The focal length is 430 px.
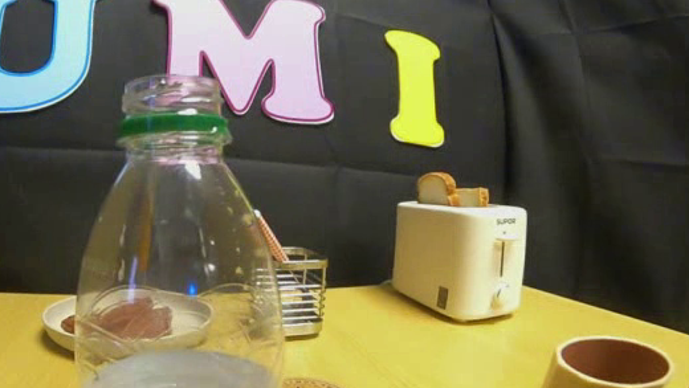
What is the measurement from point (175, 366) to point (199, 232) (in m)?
0.043

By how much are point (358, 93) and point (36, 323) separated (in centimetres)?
74.7

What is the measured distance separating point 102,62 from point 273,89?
314 millimetres

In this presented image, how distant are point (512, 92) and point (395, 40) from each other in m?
0.399

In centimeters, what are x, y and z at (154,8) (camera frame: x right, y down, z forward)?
(-31.2, -40.1, 67.4)

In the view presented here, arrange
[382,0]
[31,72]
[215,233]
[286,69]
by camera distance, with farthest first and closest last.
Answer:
1. [382,0]
2. [286,69]
3. [31,72]
4. [215,233]

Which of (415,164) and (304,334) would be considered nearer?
(304,334)

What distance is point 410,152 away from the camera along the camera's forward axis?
94.0 cm

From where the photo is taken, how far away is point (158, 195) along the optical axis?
0.112m

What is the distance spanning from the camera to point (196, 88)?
123 mm

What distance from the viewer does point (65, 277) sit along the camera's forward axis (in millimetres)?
592

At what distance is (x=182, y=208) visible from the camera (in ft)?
0.368

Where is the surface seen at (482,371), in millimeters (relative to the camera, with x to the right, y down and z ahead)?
(154, 192, 393)

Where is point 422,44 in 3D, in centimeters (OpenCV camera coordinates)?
(21.0, -40.2, 98.1)

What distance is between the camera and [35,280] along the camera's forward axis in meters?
0.565

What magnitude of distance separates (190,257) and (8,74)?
0.705 m

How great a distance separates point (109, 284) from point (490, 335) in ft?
1.651

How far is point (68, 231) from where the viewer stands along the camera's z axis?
1.955ft

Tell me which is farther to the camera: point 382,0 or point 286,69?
point 382,0

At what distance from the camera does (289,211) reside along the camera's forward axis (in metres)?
0.794

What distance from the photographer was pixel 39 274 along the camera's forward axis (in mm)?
569

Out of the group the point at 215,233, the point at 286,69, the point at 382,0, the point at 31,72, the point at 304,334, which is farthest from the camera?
the point at 382,0

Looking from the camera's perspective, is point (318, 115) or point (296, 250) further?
point (318, 115)
